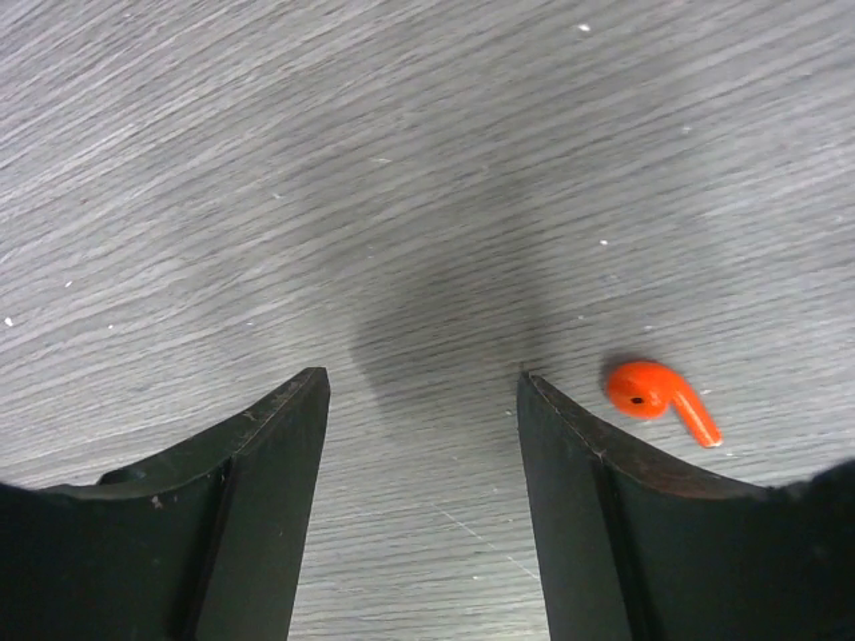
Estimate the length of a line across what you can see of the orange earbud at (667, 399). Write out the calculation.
Physical size ~ 2.8 cm
Opposite edges: (611, 376), (710, 417)
Apparent size = sqrt((710 - 611)**2 + (417 - 376)**2) = 107 px
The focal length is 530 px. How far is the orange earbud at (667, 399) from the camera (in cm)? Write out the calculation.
Distance from the camera = focal length * physical size / apparent size = 530 * 2.8 / 107 = 13.9 cm
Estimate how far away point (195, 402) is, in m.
0.185
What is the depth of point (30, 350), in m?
0.200
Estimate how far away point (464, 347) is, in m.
0.155
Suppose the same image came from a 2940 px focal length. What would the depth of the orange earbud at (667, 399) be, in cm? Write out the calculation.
Distance from the camera = focal length * physical size / apparent size = 2940 * 2.8 / 107 = 76.9 cm
